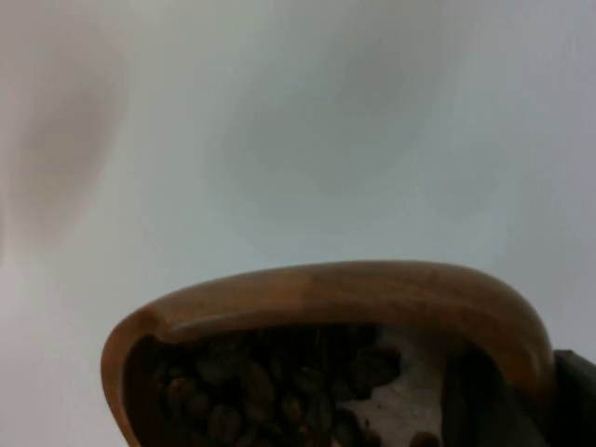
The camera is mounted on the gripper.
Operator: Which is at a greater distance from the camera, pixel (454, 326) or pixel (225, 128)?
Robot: pixel (225, 128)
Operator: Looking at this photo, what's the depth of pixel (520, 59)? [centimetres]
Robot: about 31 centimetres
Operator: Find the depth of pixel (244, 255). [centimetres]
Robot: about 32 centimetres
